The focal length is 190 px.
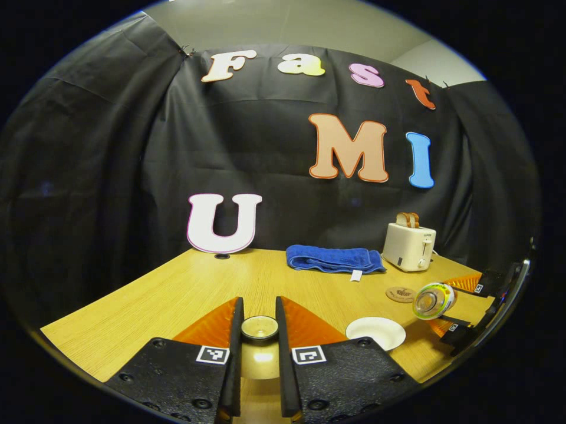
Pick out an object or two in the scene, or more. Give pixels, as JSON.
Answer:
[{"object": "lid", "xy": [260, 328]}]

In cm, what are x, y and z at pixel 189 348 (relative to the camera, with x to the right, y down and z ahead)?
(-4.0, 7.1, 5.5)

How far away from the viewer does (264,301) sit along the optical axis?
0.332 metres

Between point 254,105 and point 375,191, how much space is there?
2.209 feet

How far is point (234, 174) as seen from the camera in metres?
0.756

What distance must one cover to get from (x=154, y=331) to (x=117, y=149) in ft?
2.087

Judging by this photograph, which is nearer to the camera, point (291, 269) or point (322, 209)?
point (291, 269)

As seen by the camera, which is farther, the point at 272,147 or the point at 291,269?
the point at 272,147

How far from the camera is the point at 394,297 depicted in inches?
13.26

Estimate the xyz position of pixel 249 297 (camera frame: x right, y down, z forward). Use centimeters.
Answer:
(-6.3, 19.5, 34.1)

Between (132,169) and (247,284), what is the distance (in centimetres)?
58.8

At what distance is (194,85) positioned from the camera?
68.0 centimetres

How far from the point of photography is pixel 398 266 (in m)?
0.521

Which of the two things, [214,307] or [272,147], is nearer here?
[214,307]

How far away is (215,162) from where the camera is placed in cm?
74.4

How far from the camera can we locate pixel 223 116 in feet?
2.414

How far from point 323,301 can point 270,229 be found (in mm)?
450

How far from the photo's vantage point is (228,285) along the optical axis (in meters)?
0.379
